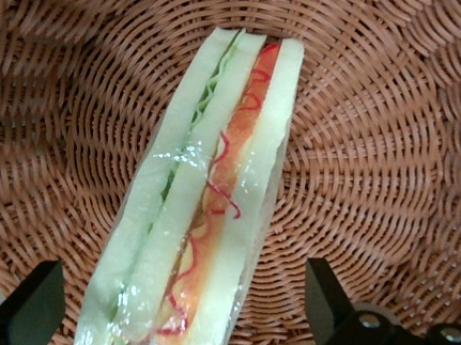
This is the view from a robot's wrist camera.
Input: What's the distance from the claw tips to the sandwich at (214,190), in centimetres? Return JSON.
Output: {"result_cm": 3.0}
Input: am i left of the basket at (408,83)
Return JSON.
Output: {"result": true}
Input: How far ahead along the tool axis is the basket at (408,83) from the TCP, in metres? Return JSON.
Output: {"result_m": 0.057}
